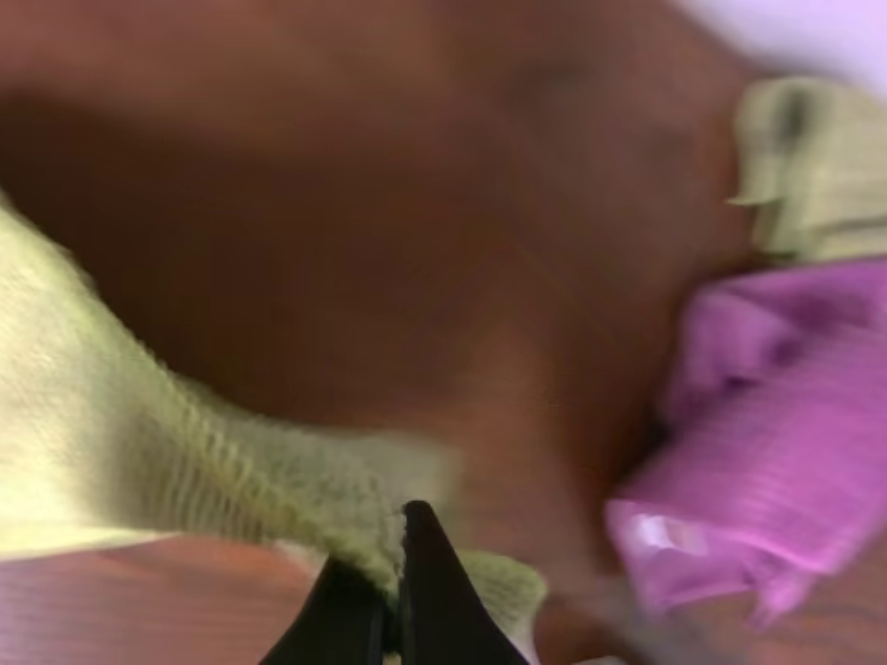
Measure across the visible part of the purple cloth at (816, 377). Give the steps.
Actual span: about 19.0 cm
Edge pixels: (730, 592), (863, 261)
Span in pixels = sqrt((863 - 730)^2 + (592 - 261)^2) = 357 px
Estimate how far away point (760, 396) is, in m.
0.291
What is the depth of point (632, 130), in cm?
32.5
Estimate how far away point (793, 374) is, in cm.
29.2
